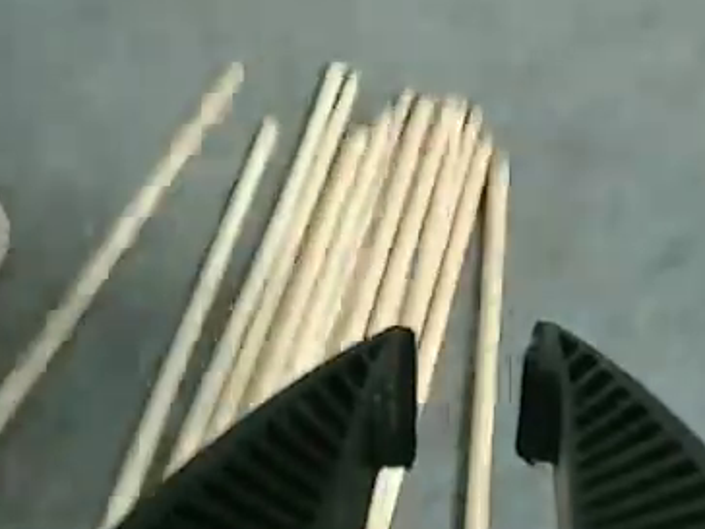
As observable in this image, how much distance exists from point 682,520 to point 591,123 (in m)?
0.22

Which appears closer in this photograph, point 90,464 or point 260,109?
point 90,464

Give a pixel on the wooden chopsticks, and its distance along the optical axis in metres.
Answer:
(392, 206), 0.268 metres

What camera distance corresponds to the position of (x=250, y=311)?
25.5 centimetres

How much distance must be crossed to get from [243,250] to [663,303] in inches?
5.01

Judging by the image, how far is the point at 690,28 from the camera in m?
0.30

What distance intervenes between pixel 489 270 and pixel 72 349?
0.386 feet

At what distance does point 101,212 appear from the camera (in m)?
0.27

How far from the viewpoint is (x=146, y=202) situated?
272 millimetres

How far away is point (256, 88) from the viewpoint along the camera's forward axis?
0.951 feet

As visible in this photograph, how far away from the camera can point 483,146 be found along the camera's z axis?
278 mm

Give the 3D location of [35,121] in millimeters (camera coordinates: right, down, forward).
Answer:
(-97, -45, 284)

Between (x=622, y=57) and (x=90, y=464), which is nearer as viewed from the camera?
(x=90, y=464)

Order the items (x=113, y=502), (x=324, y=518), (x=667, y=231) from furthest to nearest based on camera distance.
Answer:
(x=667, y=231), (x=113, y=502), (x=324, y=518)

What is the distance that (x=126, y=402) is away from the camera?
0.25 metres

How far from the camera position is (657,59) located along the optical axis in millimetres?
297

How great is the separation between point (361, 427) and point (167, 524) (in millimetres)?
27

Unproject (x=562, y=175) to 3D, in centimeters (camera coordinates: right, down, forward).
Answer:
(6.8, -2.9, 27.7)
